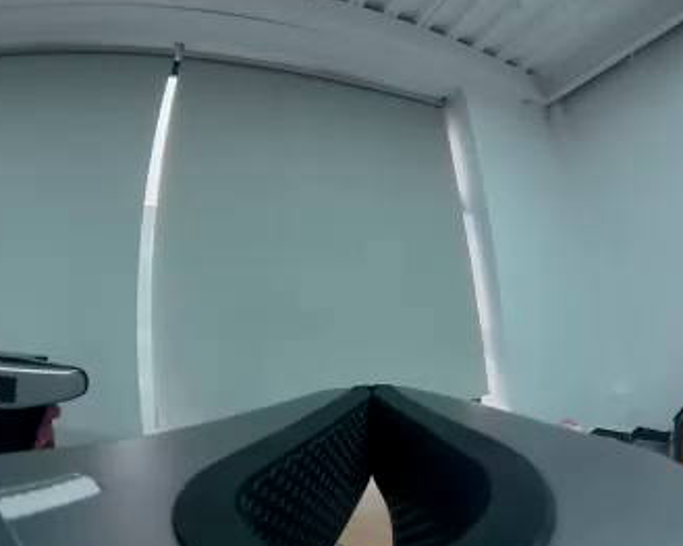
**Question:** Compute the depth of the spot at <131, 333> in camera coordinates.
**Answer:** Its depth is about 125.7 cm.

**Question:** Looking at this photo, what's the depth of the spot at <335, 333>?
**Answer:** The camera is 153.2 cm from the spot at <335, 333>.

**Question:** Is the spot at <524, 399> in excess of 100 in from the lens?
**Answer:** No.

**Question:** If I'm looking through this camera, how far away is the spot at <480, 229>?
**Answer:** The camera is 177.3 cm from the spot at <480, 229>.

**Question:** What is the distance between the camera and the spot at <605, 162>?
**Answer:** The spot at <605, 162> sits about 178.7 cm away.

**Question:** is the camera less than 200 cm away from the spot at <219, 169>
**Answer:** Yes.

